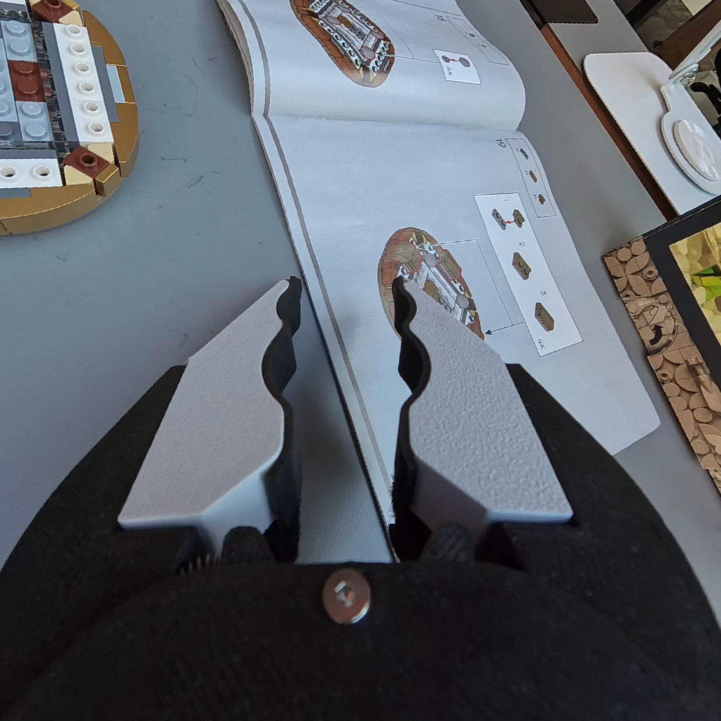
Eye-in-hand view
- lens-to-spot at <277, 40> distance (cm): 16.0
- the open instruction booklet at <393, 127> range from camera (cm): 20.1
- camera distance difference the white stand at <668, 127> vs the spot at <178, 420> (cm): 24.6
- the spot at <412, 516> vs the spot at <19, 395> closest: spot at <19, 395>
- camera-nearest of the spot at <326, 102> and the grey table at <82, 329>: grey table at <82, 329>
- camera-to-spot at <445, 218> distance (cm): 20.1
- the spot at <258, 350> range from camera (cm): 9.8
